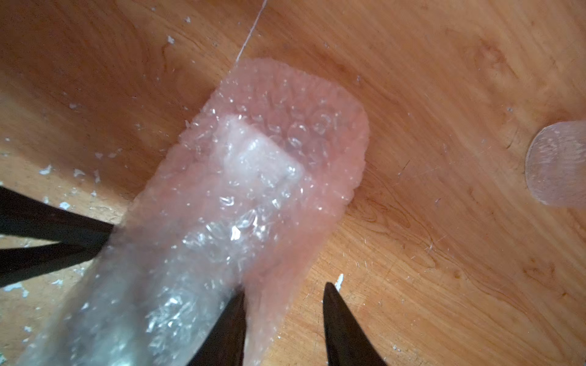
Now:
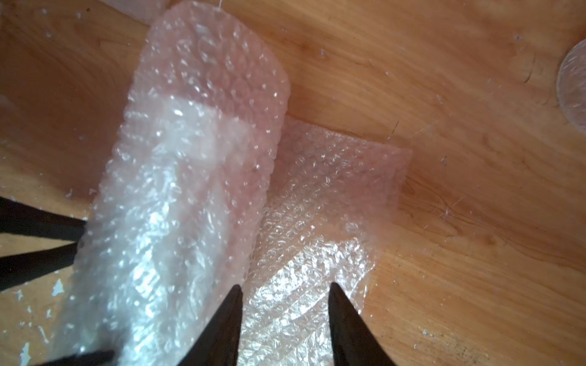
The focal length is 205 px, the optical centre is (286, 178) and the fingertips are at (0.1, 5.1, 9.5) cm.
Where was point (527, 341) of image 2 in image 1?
[466, 357]
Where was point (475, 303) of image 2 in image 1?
[436, 325]
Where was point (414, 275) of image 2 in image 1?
[396, 298]
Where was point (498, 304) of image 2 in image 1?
[452, 326]
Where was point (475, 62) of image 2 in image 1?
[476, 122]
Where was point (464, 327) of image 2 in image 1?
[425, 344]
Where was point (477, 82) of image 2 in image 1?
[474, 139]
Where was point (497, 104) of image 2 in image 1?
[484, 162]
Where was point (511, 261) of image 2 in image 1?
[468, 292]
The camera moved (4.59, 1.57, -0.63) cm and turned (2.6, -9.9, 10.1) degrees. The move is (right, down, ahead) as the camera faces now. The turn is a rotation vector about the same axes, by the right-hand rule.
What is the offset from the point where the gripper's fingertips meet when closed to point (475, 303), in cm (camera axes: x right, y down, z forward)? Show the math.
Same point in image 1: (436, 325)
Lens distortion: small
Without the rotation = (436, 325) rotated by (-2.6, 9.9, -10.1) degrees = (538, 329)
Parallax in x = 538 - 475 = 63 px
Pixels from centre = 538 - 286 = 252 px
Depth = (focal length * move right - pixels from centre * move ahead) / parallax = (205 * 4.59 - 252 * (-0.63)) / 63 = (940.95 - (-158.76)) / 63 = 1099.71 / 63 = 17.5 cm
Right of the camera ≈ 16.2 cm
Down from the camera ≈ 10.0 cm
Offset = (right, down, depth) - fingertips = (16.2, 10.0, 17.5) - (0.1, 5.1, 9.5) = (16.1, 4.9, 8.0) cm
Between the fingers? no
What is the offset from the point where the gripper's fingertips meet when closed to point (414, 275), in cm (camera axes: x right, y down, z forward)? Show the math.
Same point in image 1: (396, 298)
Lens distortion: small
Without the rotation = (396, 298) rotated by (-2.6, 9.9, -10.1) degrees = (476, 300)
Parallax in x = 476 - 414 = 62 px
Pixels from centre = 476 - 286 = 190 px
Depth = (focal length * move right - pixels from centre * move ahead) / parallax = (205 * 4.59 - 190 * (-0.63)) / 62 = (940.95 - (-119.7)) / 62 = 1060.65 / 62 = 17.1 cm
Right of the camera ≈ 10.7 cm
Down from the camera ≈ 7.6 cm
Offset = (right, down, depth) - fingertips = (10.7, 7.6, 17.1) - (0.1, 5.1, 9.5) = (10.6, 2.5, 7.6) cm
Between the fingers? no
